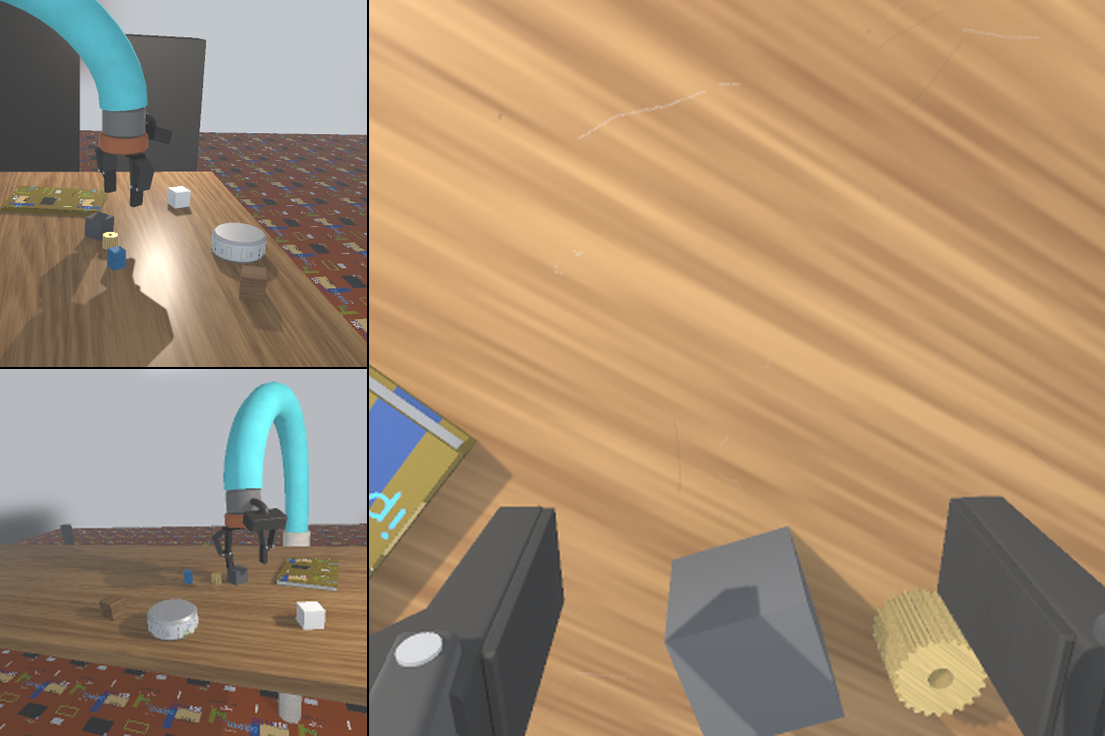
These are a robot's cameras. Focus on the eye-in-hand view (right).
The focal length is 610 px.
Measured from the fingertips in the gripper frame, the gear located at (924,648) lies 47 mm right, 50 mm down and 31 mm forward.
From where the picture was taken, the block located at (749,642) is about 137 mm away.
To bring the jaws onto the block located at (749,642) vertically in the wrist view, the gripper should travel 38 mm down.
